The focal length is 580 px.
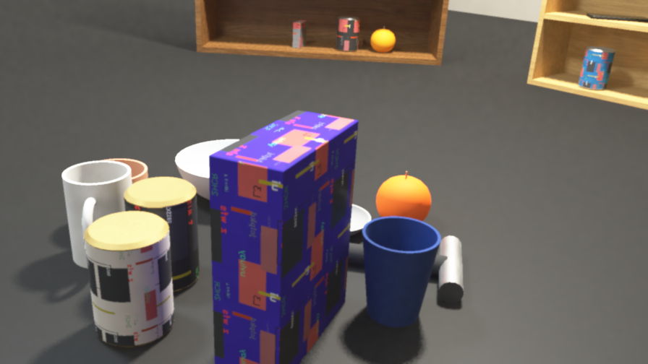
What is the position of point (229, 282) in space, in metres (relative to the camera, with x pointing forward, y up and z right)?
(0.482, -0.083, -0.078)

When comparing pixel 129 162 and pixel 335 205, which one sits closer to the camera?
pixel 335 205

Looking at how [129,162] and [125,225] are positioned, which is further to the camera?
[129,162]

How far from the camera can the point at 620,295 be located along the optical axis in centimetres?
67.2

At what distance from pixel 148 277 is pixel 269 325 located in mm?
125

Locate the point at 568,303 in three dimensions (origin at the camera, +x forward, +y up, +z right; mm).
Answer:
(650, -136, 272)

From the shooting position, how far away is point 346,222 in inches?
22.80

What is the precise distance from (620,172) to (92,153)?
93.9 cm

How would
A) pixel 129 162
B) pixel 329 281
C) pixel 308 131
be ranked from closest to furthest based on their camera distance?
pixel 308 131
pixel 329 281
pixel 129 162

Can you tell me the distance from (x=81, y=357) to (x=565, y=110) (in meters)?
1.270

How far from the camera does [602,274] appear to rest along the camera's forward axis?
2.338 feet

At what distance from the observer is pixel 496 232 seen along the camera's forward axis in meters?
0.804

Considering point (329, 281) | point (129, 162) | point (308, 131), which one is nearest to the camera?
point (308, 131)

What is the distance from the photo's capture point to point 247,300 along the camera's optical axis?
480mm

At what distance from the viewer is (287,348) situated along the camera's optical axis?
501 mm

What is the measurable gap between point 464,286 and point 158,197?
356 millimetres

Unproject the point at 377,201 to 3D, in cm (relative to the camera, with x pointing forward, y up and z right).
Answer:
(79.3, -2.6, 7.3)

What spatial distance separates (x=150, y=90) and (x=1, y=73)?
1.414 ft

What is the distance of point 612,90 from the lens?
1621mm

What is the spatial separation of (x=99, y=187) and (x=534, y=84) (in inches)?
55.28

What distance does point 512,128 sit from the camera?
1.280 m

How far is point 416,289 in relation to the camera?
57.6 centimetres
